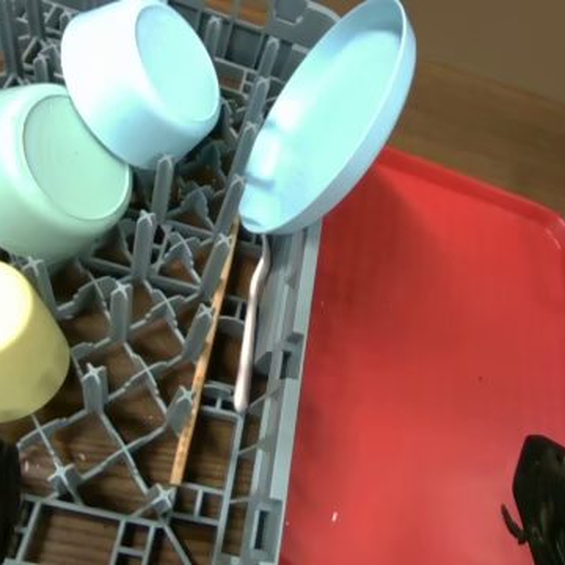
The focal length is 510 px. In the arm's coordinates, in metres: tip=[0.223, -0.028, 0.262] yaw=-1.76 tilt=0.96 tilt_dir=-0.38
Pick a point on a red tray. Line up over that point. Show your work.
Red tray: at (452, 361)
Where the gripper would land: (158, 520)
Offset right in the picture ≈ 0.243 m
Offset up in the picture ≈ 0.131 m
Picture right, in the arm's axes = (cos(yaw), sin(yaw)) = (cos(-1.76), sin(-1.76)) = (-0.188, -0.982)
Picture up, in the arm's axes = (-sin(yaw), cos(yaw)) = (0.982, -0.188)
Move = offset right * picture right + offset up * picture up = 0.243 * (-0.188, -0.982) + 0.131 * (0.982, -0.188) = (0.083, -0.263) m
New position = tip + move = (0.223, -0.028) + (0.083, -0.263) = (0.306, -0.291) m
Distance to move = sqrt(0.083^2 + (-0.263)^2) = 0.276 m
Lined up to begin with (within 0.02 m)? 0.276 >= 0.02, so no
